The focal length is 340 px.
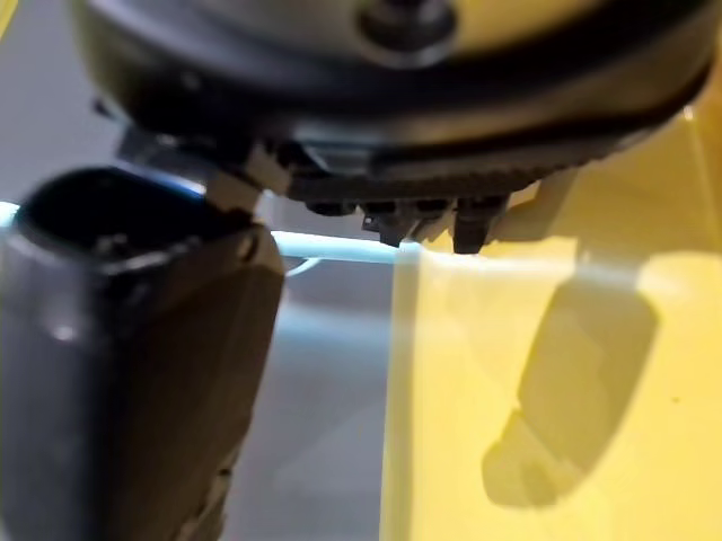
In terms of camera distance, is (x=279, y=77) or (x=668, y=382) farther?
(x=668, y=382)

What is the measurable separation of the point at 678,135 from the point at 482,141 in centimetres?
9.1

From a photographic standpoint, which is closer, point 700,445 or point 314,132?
point 314,132

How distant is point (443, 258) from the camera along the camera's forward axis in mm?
161

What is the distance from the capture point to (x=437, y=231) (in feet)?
0.351

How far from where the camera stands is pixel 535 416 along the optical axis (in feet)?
0.491

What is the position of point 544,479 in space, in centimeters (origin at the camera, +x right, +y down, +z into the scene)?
(7.1, 8.1, 13.7)

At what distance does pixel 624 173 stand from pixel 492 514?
0.140m

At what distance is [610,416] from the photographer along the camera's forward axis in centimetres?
12.5

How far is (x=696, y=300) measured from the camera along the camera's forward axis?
8.8cm

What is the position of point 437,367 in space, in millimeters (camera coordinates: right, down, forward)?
(38, 50, 188)

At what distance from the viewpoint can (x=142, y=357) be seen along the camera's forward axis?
3.8cm

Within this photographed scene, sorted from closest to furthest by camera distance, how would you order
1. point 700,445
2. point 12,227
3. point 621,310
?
point 12,227, point 700,445, point 621,310

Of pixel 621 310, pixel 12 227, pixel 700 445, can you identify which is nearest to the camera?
pixel 12 227

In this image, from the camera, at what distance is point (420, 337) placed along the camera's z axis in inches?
7.79

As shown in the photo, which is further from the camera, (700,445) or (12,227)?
(700,445)

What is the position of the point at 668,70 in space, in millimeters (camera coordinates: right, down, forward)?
(37, -25, 41)

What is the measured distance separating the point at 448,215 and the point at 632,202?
2.17 inches

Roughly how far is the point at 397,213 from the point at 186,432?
0.218ft

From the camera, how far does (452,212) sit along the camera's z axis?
89 millimetres

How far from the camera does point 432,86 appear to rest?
45 millimetres

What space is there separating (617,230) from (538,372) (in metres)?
0.068

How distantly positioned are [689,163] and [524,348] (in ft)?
0.267
